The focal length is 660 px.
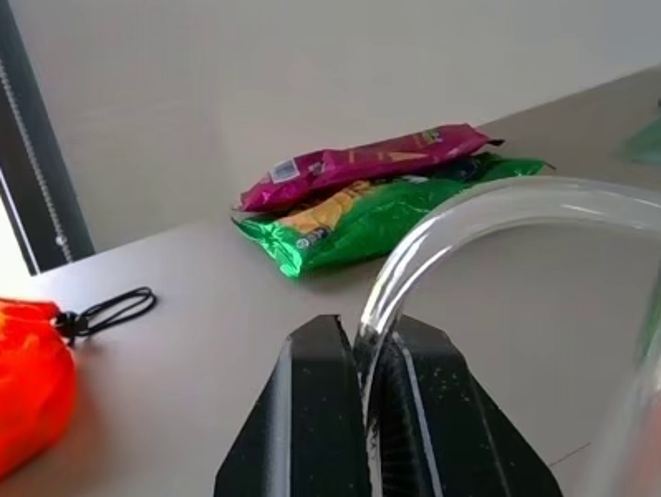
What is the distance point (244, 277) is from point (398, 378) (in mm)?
364

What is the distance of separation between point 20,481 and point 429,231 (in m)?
0.253

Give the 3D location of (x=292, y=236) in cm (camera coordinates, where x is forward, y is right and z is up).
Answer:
(43.0, -2.5, 0.7)

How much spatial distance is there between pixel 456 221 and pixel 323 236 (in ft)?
1.068

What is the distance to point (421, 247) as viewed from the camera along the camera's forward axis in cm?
9.2

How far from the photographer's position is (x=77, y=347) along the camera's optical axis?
0.384m

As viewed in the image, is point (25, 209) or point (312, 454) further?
point (25, 209)

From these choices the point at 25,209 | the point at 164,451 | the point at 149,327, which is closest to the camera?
the point at 164,451

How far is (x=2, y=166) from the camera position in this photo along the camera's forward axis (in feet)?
2.156

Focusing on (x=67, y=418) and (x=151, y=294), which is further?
(x=151, y=294)

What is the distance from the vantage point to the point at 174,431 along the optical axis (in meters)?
0.288

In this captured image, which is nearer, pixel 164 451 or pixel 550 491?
pixel 550 491

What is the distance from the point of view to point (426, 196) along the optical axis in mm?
444

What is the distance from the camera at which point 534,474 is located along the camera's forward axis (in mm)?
67

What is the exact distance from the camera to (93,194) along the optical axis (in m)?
0.681

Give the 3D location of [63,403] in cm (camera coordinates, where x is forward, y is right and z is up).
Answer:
(29.6, -12.5, -7.3)

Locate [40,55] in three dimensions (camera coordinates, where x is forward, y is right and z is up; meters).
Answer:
(0.624, -0.281, 0.188)

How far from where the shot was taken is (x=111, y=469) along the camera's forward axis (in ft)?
0.884

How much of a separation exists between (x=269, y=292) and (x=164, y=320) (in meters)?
0.067

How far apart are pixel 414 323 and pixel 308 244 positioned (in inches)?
12.93

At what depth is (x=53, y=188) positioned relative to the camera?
66.4cm

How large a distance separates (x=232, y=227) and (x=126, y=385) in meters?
0.211

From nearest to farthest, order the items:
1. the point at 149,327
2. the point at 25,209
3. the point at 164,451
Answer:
the point at 164,451
the point at 149,327
the point at 25,209
